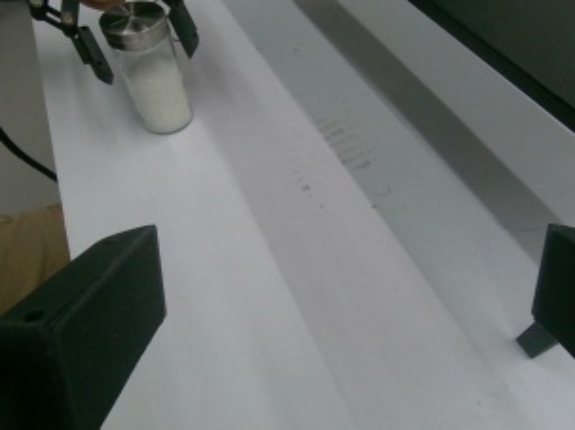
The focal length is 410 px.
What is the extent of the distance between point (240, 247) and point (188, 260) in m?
0.044

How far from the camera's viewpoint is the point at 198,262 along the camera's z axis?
1.151 ft

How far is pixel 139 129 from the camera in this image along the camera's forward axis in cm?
45.2

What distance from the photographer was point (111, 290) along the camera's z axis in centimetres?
7.3

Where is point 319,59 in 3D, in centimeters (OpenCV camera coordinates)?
(4.2, -19.7, 52.2)

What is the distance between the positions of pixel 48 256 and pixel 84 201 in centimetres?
18.9

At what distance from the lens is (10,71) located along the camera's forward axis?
1.569m

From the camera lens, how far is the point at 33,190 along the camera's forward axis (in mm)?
1214

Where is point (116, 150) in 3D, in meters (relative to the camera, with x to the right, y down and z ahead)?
(-0.175, -0.066, 0.433)

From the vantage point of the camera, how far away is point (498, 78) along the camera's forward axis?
0.491 metres

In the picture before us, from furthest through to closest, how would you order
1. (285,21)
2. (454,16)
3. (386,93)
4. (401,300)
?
(285,21)
(386,93)
(401,300)
(454,16)

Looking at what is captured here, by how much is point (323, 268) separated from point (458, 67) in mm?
336

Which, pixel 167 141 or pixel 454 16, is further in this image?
pixel 167 141

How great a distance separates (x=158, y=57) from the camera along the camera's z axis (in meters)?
0.379

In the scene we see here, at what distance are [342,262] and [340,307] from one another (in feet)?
0.135

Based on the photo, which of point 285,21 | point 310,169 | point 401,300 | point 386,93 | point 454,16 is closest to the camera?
point 454,16

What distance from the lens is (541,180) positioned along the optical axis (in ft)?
1.296

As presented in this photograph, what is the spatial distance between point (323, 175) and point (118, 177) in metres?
0.201

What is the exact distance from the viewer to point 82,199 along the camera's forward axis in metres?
0.395

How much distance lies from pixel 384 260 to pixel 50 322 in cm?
31.2

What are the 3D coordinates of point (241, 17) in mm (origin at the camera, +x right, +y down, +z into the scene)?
(-63, -279, 586)

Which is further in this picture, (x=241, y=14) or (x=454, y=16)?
(x=241, y=14)

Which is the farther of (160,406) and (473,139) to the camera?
(473,139)
